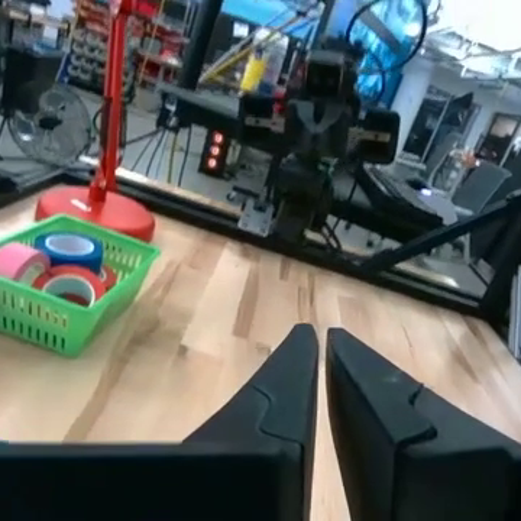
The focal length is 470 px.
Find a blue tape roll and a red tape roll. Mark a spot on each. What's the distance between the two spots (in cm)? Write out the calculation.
Blue tape roll: at (70, 248), depth: about 45.0 cm
Red tape roll: at (70, 282), depth: about 41.6 cm
Offset in the image plane: about 3.6 cm
Depth offset = 45.0 - 41.6 = 3.4 cm
Total distance = sqrt(offset in the image plane^2 + depth offset^2) = sqrt(3.6^2 + 3.4^2) = 5.0 cm
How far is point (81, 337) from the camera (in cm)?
39.1
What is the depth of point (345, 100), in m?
0.554
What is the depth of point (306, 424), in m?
0.064
